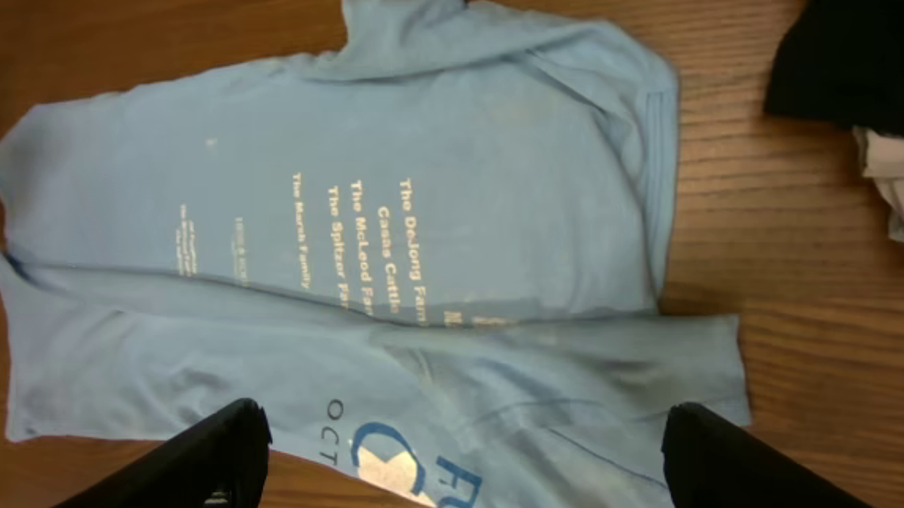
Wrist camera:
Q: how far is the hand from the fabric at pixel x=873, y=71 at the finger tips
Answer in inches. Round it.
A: Roughly 9in.
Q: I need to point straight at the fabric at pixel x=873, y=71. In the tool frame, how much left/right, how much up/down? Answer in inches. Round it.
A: 6in right, 2in up.
